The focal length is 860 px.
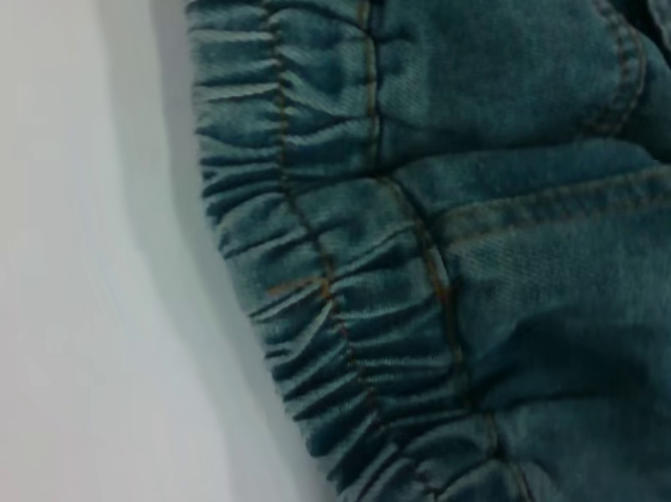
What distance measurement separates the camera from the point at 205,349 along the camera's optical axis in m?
0.19

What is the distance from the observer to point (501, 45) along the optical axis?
205 mm

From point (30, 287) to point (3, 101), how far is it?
1.54 inches

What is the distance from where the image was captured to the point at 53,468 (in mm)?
173

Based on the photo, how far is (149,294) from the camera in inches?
7.26

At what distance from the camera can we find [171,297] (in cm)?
18.6

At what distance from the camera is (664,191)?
213 millimetres

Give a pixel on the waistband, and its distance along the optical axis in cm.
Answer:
(306, 299), 19.1 cm

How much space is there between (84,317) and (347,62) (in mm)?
82

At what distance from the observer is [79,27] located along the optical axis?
0.18 m

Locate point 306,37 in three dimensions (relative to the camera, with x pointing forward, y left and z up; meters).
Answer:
(0.196, 0.007, 0.049)

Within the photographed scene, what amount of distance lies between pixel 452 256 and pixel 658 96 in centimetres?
7.3

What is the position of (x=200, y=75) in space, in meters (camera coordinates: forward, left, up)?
(0.192, 0.030, 0.039)

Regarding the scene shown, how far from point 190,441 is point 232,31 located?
90 mm

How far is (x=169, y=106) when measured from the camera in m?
0.19
